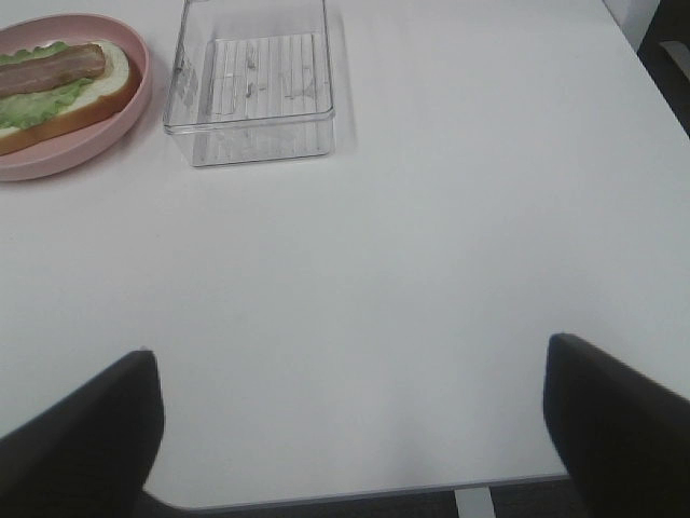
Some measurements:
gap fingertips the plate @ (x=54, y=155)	39.7 centimetres
